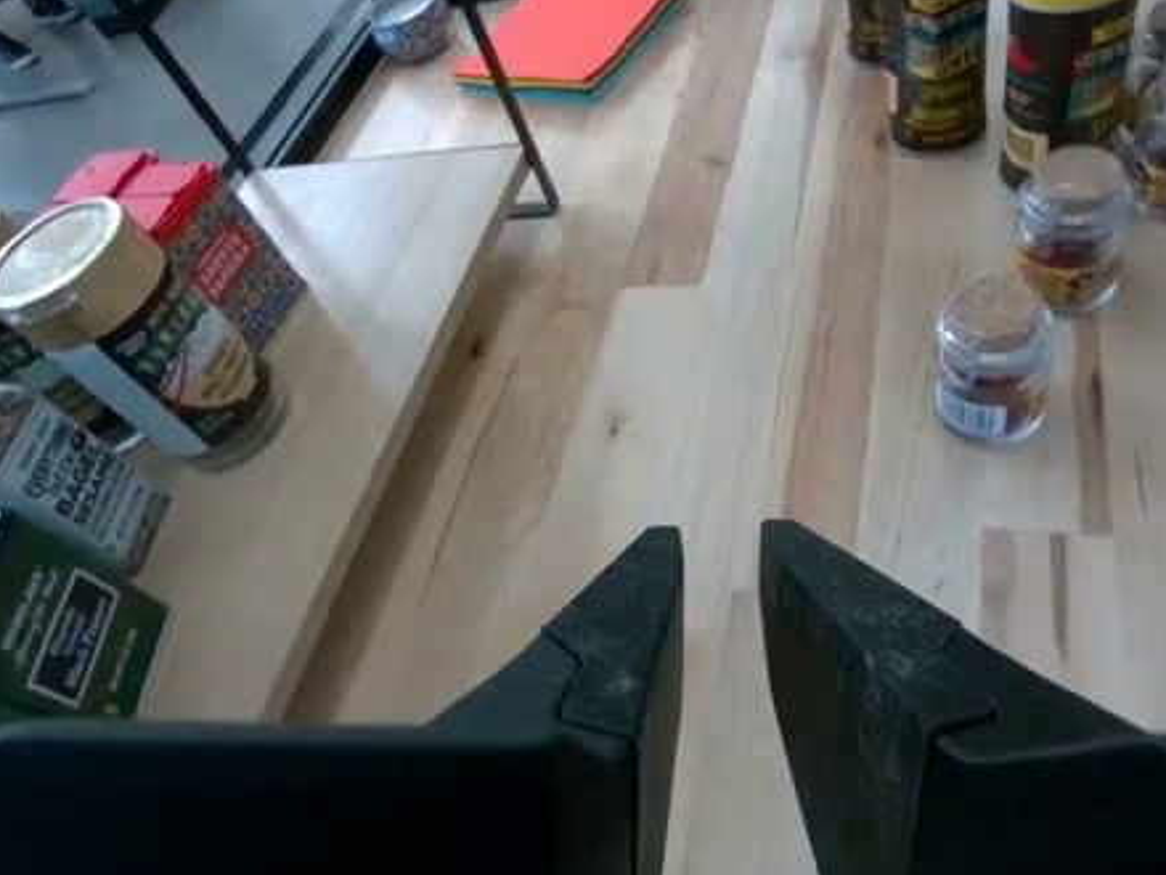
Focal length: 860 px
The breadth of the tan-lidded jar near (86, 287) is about 5 cm.
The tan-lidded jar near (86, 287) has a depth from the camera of 30 cm.
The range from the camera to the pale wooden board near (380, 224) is 46 cm.
